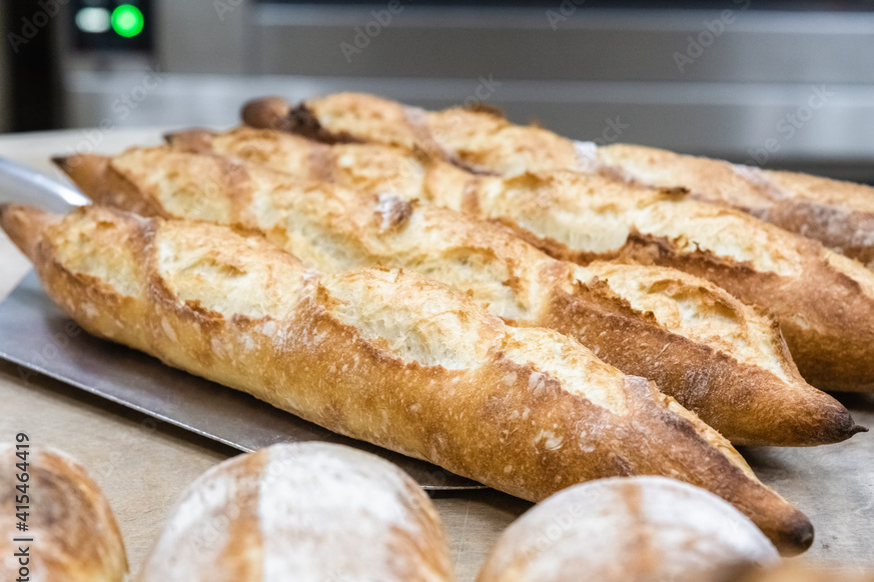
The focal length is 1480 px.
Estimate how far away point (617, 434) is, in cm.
61.1
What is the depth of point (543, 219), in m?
0.773
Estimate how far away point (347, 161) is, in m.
0.829
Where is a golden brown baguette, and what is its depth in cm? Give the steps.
Position in the image: (505, 281)
Endpoints: (60, 161), (853, 425)
Span in pixels = sqrt((853 - 60)^2 + (425 - 161)^2) = 836 px
Physical span: about 40.0 cm
Distance = focal length * physical span / span in pixels = 1480 * 40.0 / 836 = 70.8 cm
